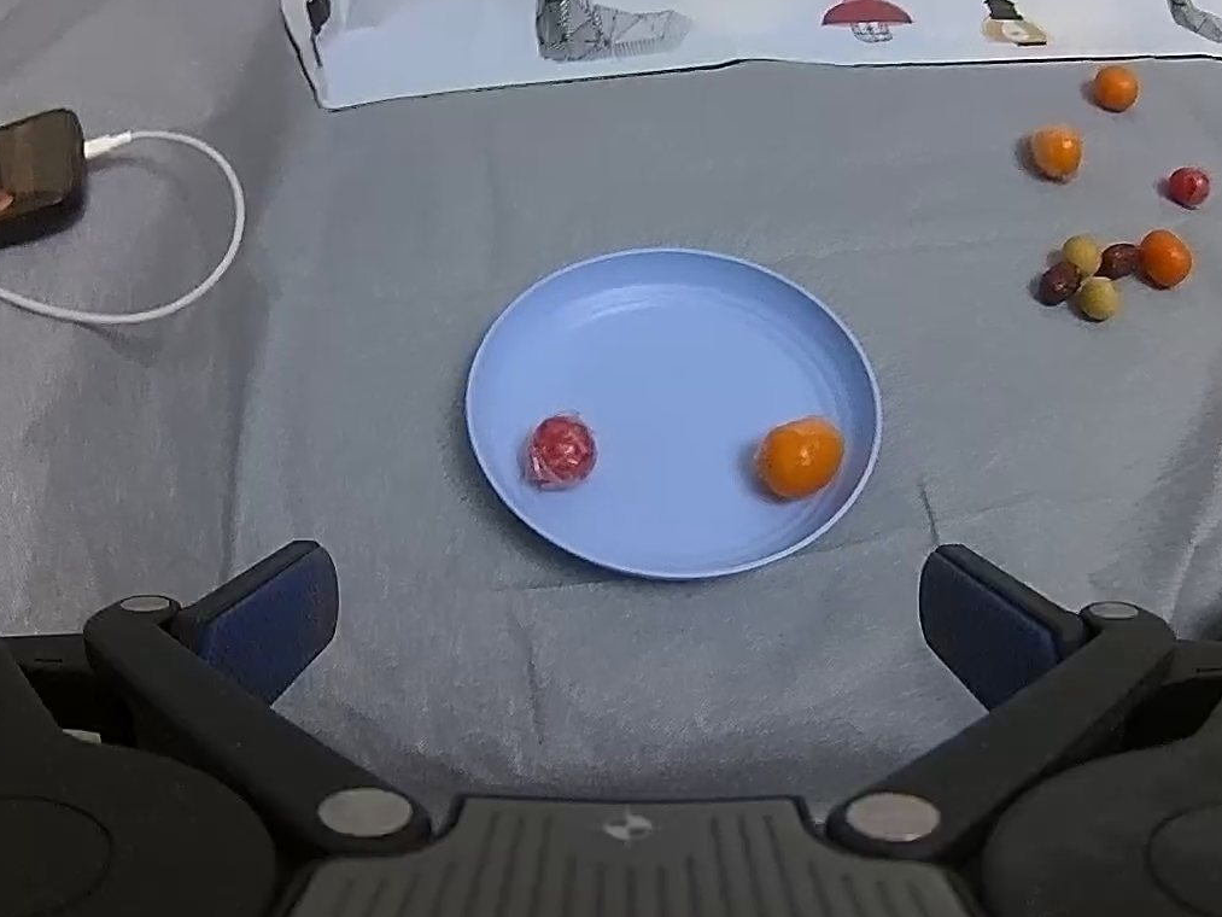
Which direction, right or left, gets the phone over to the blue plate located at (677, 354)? right
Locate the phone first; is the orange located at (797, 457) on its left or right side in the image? right
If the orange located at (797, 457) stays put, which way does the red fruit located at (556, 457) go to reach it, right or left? right
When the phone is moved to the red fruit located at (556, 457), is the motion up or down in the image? down
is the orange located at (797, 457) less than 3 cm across no
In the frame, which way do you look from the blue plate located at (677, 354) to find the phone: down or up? up
